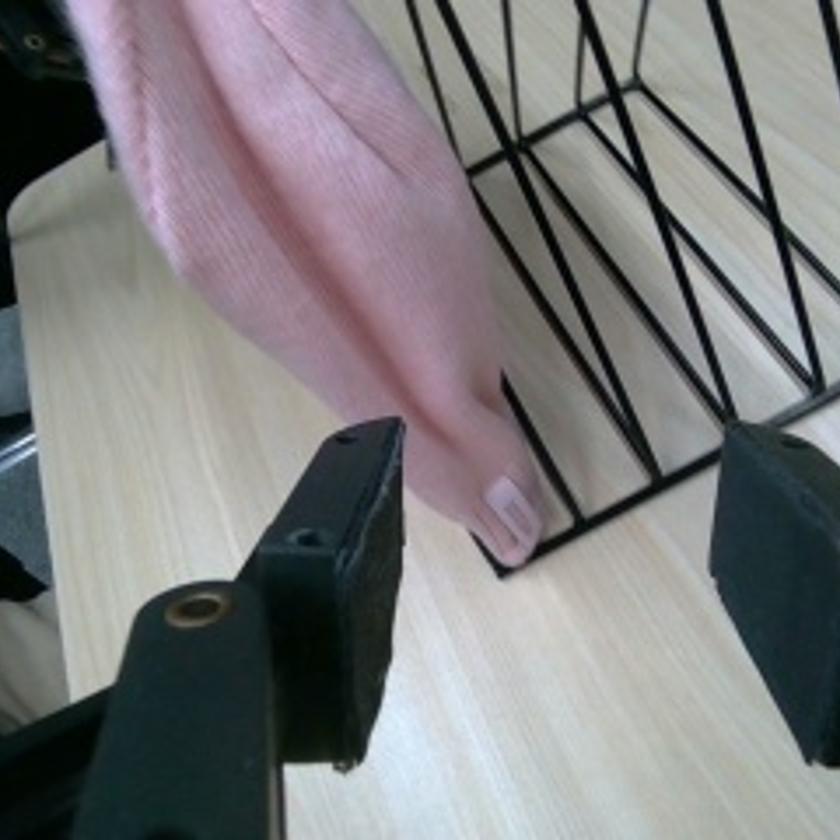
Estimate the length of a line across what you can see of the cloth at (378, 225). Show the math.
Physical size ≈ 6.2 cm
Opposite edges: (231, 324), (459, 172)
Size in the image = √((459 - 231)² + (324 - 172)²) = 274 px
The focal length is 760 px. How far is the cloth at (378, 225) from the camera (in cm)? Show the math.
Depth = focal length × physical size / size in the image = 760 × 6.2 / 274 = 17.2 cm
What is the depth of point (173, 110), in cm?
14.5
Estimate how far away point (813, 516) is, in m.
0.075
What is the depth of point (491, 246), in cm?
34.2
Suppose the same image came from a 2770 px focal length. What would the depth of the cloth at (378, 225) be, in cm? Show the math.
Depth = focal length × physical size / size in the image = 2770 × 6.2 / 274 = 62.7 cm
